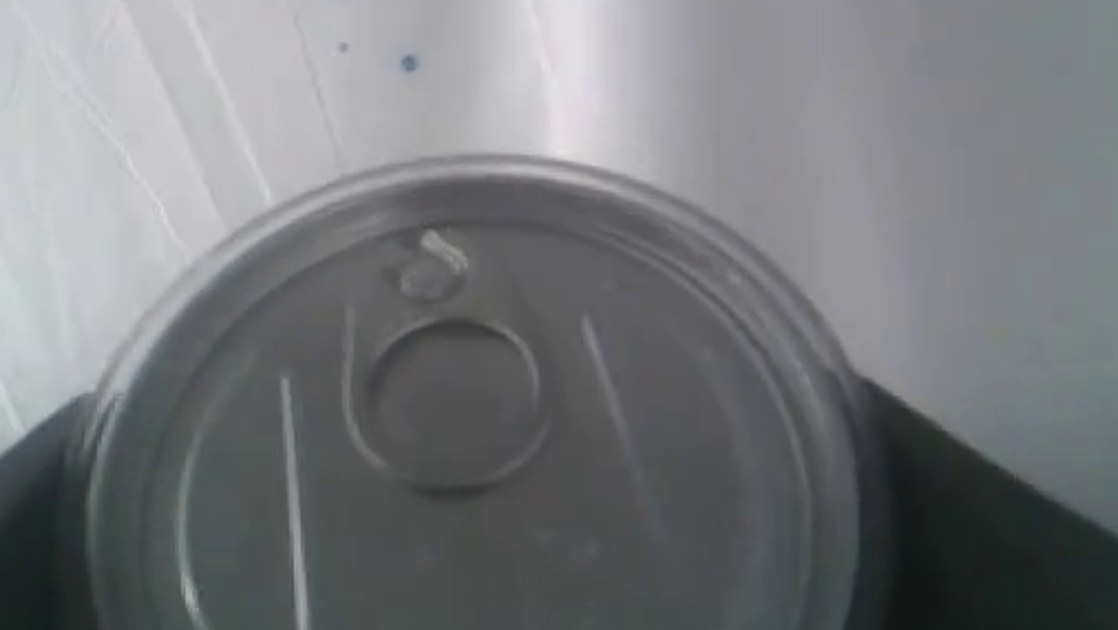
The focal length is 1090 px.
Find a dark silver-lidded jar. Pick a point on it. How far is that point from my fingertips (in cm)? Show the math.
Where the fingertips would meet: at (442, 462), depth ~ 12.0 cm
Dark silver-lidded jar: at (482, 456), depth ~ 10.7 cm
Ahead = object depth - fingertip depth = 10.7 - 12.0 = -1.3 cm
Right of the fingertips ~ 0.4 cm
Down from the fingertips ~ -0.4 cm
Straight-line distance = sqrt(ahead**2 + right**2 + down**2) = sqrt((-1.3)**2 + 0.4**2 + (-0.4)**2) = 1.4 cm
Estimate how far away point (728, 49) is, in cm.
51.4
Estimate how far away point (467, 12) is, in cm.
55.8
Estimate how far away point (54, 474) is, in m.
0.095
